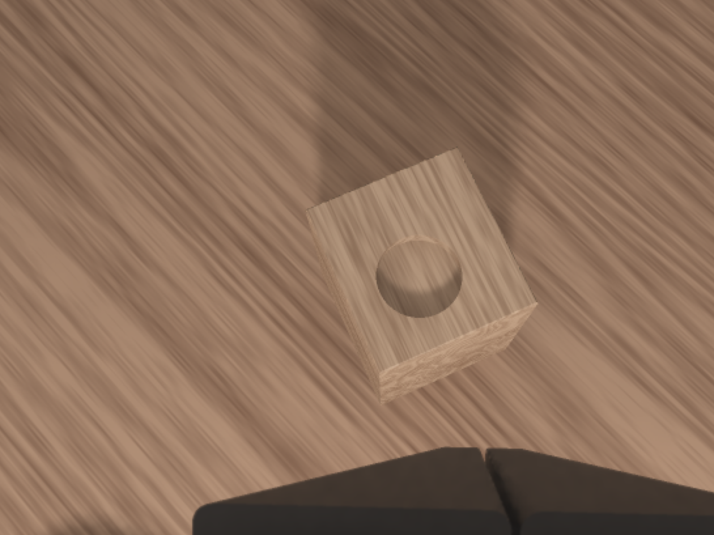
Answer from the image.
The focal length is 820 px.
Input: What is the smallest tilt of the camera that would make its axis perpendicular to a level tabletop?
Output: 17°
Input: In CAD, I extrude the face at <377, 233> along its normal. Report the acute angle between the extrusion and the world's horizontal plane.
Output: 90°
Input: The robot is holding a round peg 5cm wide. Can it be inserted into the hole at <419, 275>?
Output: no
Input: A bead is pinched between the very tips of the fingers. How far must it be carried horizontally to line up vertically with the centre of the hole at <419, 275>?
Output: 8cm
